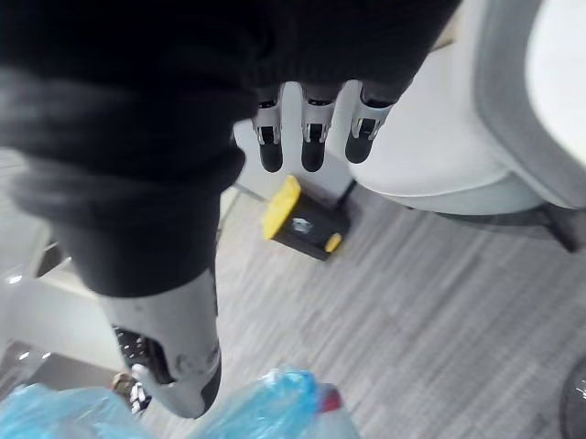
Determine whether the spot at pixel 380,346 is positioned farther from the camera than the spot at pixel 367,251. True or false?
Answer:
false
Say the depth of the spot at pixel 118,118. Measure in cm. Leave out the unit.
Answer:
4.2
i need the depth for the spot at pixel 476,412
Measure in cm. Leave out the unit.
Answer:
67.8
